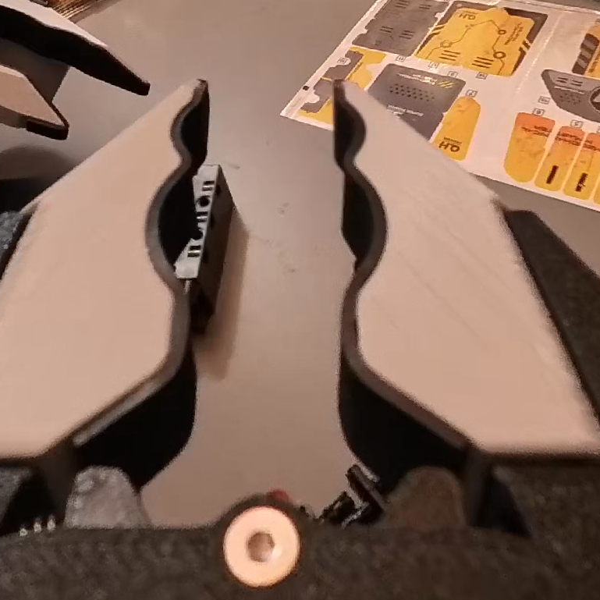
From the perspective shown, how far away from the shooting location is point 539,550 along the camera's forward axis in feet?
0.196

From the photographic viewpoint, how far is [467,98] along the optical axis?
284 millimetres

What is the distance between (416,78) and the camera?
0.296 m

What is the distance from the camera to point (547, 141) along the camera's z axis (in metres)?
0.263

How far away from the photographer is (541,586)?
0.189 ft

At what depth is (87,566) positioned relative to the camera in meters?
0.057

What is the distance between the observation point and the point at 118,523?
6.3 cm

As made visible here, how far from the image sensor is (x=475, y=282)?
86 millimetres

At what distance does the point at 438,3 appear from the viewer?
1.067 ft
